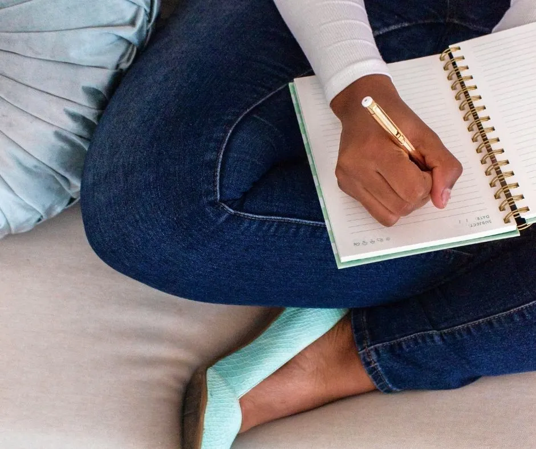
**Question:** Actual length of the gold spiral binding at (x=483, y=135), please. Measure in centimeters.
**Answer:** 17.9 cm.

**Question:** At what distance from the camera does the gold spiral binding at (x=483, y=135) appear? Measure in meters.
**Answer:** 0.728 m.

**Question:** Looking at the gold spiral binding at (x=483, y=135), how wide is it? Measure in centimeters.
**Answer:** 2.3 cm.

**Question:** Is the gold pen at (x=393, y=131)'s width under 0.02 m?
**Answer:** Yes.

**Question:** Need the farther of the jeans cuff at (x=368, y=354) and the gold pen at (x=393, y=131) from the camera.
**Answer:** The jeans cuff.

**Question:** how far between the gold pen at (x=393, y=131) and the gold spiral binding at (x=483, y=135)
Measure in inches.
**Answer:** 4.6 in.

